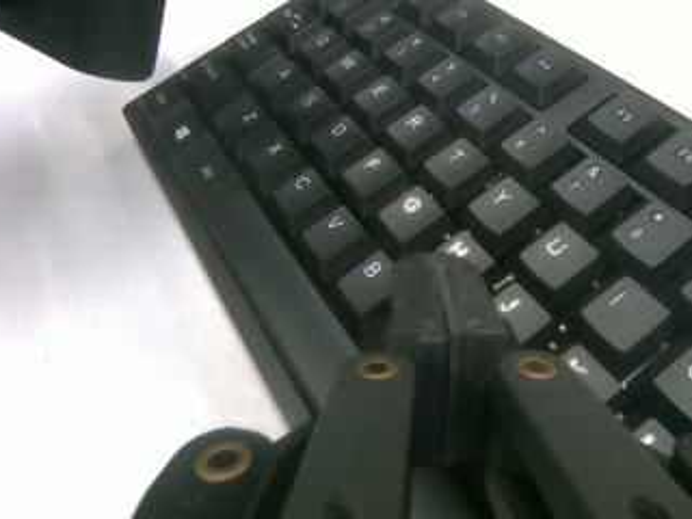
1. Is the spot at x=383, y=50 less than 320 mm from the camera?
yes
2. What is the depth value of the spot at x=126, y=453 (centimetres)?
The camera is 13.4 cm from the spot at x=126, y=453.
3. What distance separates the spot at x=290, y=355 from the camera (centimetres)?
Roughly 11.7 cm.
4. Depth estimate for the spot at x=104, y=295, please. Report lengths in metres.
0.164 m.
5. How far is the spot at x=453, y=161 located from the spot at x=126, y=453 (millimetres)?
It's about 120 mm.
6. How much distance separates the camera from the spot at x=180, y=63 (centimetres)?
About 22.0 cm from the camera.
